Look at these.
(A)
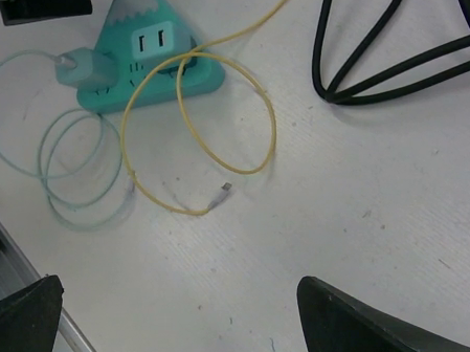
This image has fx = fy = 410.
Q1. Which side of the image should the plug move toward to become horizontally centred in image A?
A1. Right

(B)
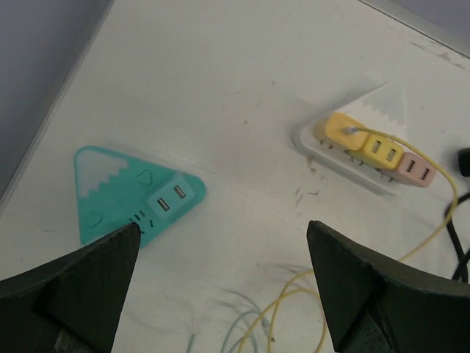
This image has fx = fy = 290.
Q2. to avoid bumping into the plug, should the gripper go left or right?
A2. Left

